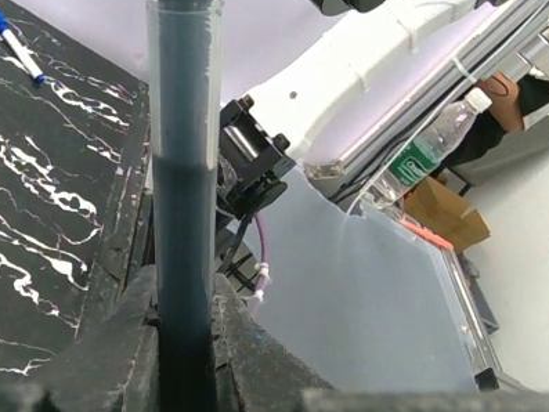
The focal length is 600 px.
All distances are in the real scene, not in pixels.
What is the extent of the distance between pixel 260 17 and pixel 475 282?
8.102ft

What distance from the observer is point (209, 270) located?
100 mm

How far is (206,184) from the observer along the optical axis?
3.59 inches

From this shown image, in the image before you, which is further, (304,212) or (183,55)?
(304,212)

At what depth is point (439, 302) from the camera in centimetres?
91.0

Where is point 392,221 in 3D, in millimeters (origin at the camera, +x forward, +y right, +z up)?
(984, 182, -25)

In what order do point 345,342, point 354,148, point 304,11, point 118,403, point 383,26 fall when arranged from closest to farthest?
point 118,403, point 383,26, point 345,342, point 304,11, point 354,148

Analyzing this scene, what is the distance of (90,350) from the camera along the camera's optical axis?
89 millimetres

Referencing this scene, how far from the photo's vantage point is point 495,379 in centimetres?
79.5

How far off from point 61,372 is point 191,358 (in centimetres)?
2.8

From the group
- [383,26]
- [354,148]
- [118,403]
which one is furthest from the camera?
[354,148]

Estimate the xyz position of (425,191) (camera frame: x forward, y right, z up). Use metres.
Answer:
(2.809, 0.665, 0.065)

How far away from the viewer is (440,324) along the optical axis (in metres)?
0.858

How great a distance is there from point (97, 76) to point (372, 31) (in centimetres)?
34.3

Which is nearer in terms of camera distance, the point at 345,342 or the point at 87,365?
the point at 87,365

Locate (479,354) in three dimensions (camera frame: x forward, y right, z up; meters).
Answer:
(0.881, 0.283, -0.209)

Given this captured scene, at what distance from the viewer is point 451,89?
832 millimetres

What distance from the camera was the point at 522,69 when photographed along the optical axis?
80.5 cm

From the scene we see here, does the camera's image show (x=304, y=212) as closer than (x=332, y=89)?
No

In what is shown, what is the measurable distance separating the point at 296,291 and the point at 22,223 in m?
0.317

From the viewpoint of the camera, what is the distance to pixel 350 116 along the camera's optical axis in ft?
2.869

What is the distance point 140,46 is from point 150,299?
70.1cm

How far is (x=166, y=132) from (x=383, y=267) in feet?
2.615
